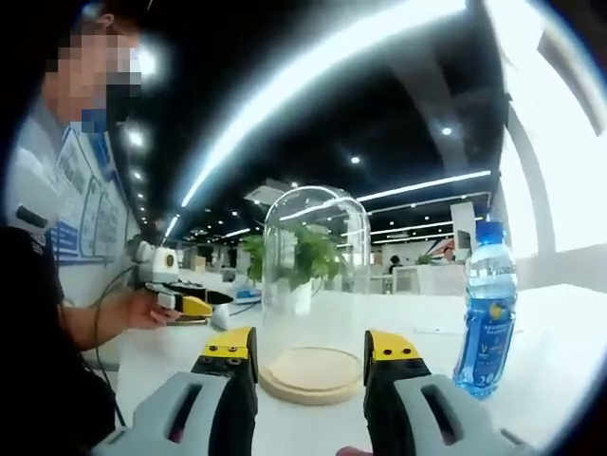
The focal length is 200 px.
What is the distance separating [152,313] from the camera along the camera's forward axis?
0.245 m

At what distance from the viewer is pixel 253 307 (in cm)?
72.7

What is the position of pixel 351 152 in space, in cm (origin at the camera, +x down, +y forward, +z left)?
(-134.3, 308.7, -66.0)

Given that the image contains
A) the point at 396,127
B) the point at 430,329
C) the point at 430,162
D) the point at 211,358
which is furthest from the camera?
the point at 430,162

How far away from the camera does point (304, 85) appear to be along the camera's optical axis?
1929mm

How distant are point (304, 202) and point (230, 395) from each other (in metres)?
0.228

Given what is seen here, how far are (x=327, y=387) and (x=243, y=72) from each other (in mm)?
2594

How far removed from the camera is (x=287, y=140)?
2.859 m

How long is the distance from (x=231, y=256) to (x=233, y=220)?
40.27 inches

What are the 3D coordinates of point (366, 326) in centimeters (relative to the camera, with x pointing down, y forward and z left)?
(25.6, 50.1, -15.3)

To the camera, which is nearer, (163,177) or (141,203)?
(163,177)

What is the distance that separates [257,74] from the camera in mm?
1682

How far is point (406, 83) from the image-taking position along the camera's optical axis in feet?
5.632

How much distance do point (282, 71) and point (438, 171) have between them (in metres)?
3.267

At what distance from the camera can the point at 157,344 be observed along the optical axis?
252 mm

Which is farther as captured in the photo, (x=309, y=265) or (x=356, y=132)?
(x=356, y=132)

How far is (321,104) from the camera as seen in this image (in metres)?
2.225
